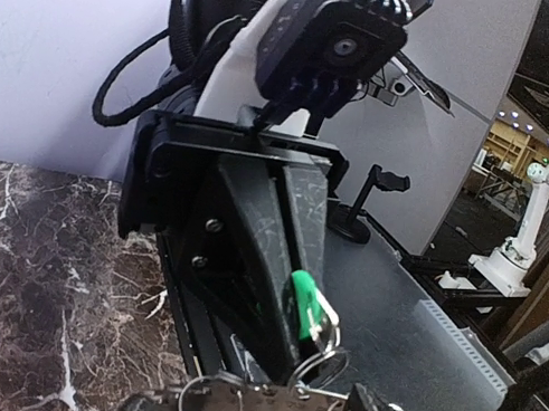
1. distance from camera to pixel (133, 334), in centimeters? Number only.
34.5
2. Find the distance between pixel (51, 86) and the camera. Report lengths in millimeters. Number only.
554
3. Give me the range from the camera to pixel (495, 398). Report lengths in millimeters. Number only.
461
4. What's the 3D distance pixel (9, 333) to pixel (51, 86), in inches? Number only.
17.7
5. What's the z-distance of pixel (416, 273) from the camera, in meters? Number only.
0.754
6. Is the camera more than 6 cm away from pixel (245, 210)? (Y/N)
Y.
